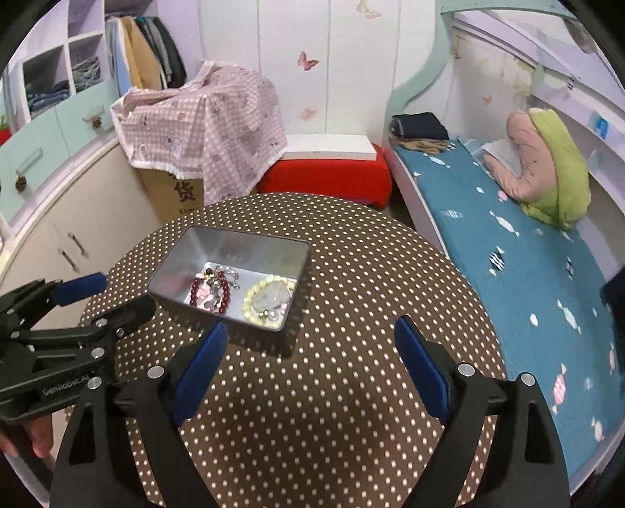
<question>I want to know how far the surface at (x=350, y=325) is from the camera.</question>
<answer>It's 0.245 metres away.</answer>
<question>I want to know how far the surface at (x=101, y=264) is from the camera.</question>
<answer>It's 0.693 metres away.</answer>
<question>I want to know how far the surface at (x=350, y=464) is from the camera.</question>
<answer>It's 0.152 metres away.</answer>
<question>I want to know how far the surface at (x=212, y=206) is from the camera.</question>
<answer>It's 0.393 metres away.</answer>
